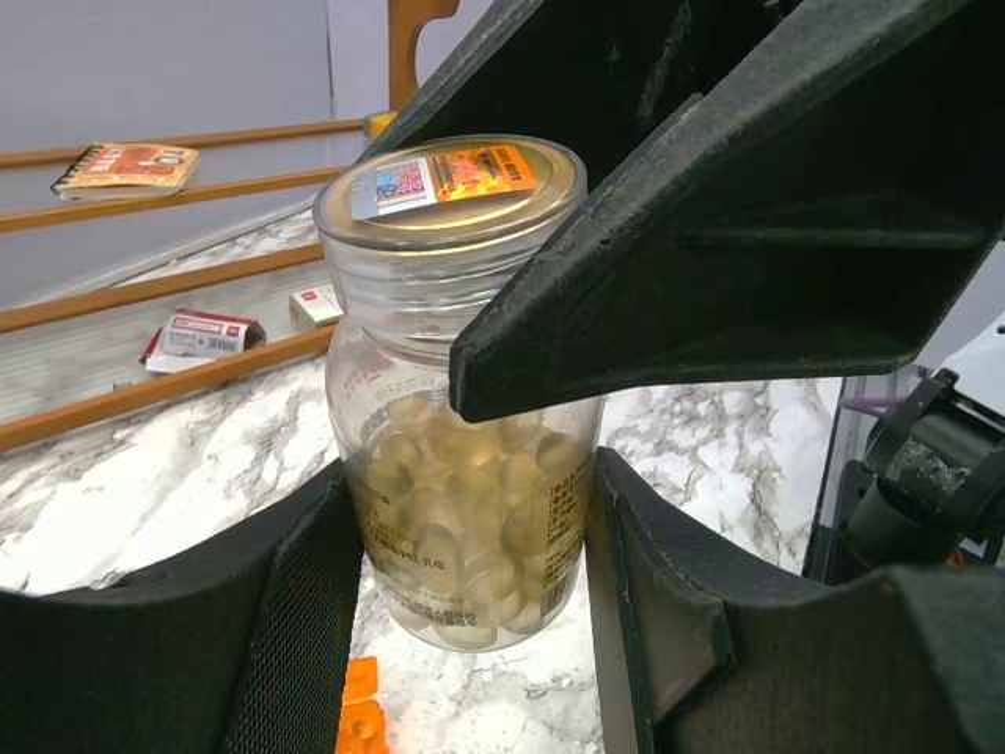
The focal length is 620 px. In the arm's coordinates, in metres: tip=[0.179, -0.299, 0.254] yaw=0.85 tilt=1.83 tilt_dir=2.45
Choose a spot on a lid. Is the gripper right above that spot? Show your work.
Lid: at (459, 223)
Going straight down, the gripper lands at: (478, 461)
Offset right in the image ≈ -0.006 m
Offset up in the image ≈ -0.037 m, ignoring height (the point only appears above the landing spot because of the viewpoint)
Image right, in the arm's axes = (cos(yaw), sin(yaw)) = (cos(0.85), sin(0.85)) = (0.660, 0.751)
Image up, in the arm's axes = (-sin(yaw), cos(yaw)) = (-0.751, 0.660)
Move = offset right × image right + offset up × image up = -0.006 × (0.660, 0.751) + (-0.037) × (-0.751, 0.660) = (0.024, -0.029) m
New position = tip + move = (0.179, -0.299) + (0.024, -0.029) = (0.203, -0.328) m
Length of the move = √(0.024² + (-0.029)²) = 0.038 m
Lined up (within 0.02 m)? 0.038 ≥ 0.02, so no
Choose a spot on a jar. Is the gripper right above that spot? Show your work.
Jar: at (468, 509)
Going straight down, the gripper lands at: (478, 461)
Offset right in the image ≈ -0.002 m
Offset up in the image ≈ -0.037 m
Image right, in the arm's axes = (cos(yaw), sin(yaw)) = (cos(0.85), sin(0.85)) = (0.660, 0.751)
Image up, in the arm's axes = (-sin(yaw), cos(yaw)) = (-0.751, 0.660)
Move = offset right × image right + offset up × image up = -0.002 × (0.660, 0.751) + (-0.037) × (-0.751, 0.660) = (0.026, -0.026) m
New position = tip + move = (0.179, -0.299) + (0.026, -0.026) = (0.205, -0.325) m
Length of the move = √(0.026² + (-0.026)²) = 0.037 m
Lined up (within 0.02 m)? 0.037 ≥ 0.02, so no
